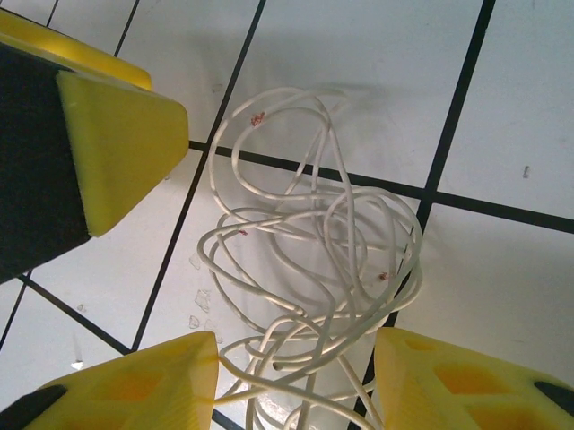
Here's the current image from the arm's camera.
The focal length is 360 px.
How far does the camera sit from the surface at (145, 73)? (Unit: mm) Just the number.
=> 149
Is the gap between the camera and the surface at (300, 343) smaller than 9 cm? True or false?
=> False
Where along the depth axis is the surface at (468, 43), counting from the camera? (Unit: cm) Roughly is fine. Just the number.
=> 12
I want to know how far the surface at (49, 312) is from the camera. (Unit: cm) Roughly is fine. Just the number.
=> 19
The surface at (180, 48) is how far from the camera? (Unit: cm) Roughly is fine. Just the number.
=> 19
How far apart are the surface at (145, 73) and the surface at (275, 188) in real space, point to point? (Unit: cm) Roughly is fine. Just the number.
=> 7
